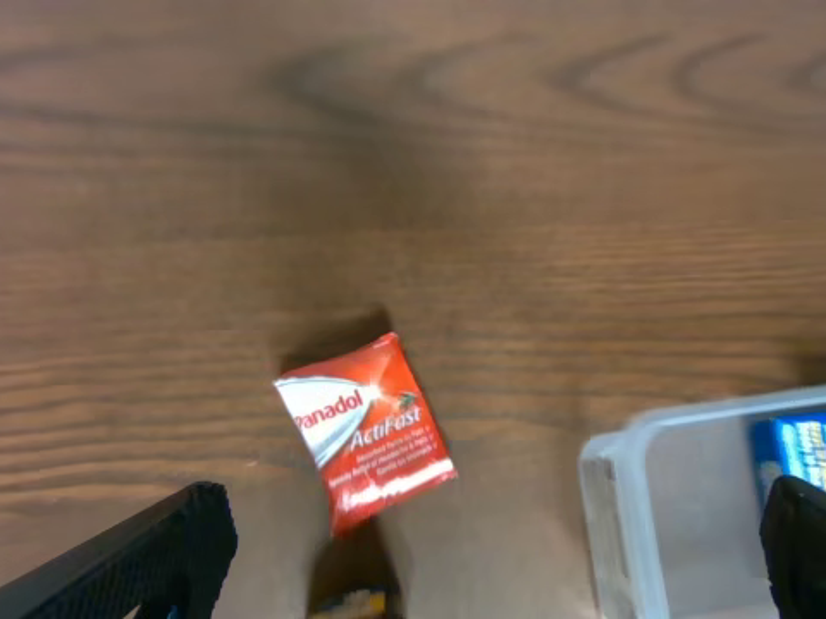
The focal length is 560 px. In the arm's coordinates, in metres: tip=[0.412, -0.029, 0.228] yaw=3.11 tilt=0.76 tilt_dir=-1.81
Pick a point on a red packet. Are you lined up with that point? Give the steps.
Red packet: pixel (355, 403)
Spot straight below the gripper: (406, 483)
Gap right in the picture ≈ -0.028 m
Gap up in the picture ≈ 0.040 m
Picture right, in the arm's axes = (cos(yaw), sin(yaw)) = (cos(3.11), sin(3.11)) = (-1.000, 0.032)
Picture up, in the arm's axes = (-sin(yaw), cos(yaw)) = (-0.032, -1.000)
Move = gap right * picture right + gap up * picture up = -0.028 * (-1.000, 0.032) + 0.040 * (-0.032, -1.000) = (0.027, -0.041) m
Target = tip + move = (0.412, -0.029) + (0.027, -0.041) = (0.439, -0.070) m
Length of the move = sqrt(0.027^2 + (-0.041)^2) = 0.049 m
Lined up (within 0.02 m)? 0.049 >= 0.02, so no
